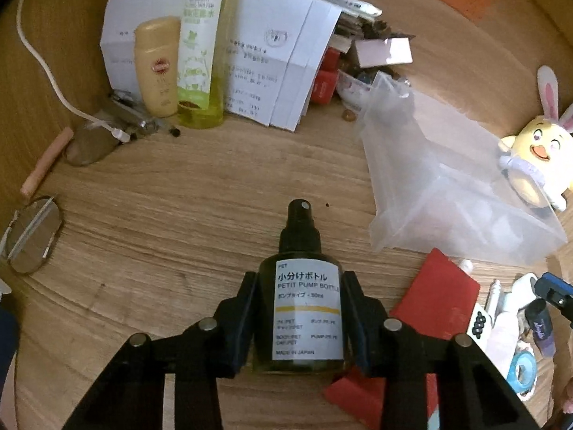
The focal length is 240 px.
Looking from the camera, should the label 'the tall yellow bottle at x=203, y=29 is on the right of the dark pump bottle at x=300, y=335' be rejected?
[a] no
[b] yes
[b] yes

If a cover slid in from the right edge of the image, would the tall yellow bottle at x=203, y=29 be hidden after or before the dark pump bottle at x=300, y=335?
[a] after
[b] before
[a] after

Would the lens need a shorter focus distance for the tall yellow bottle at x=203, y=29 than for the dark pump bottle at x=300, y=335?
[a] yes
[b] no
[b] no

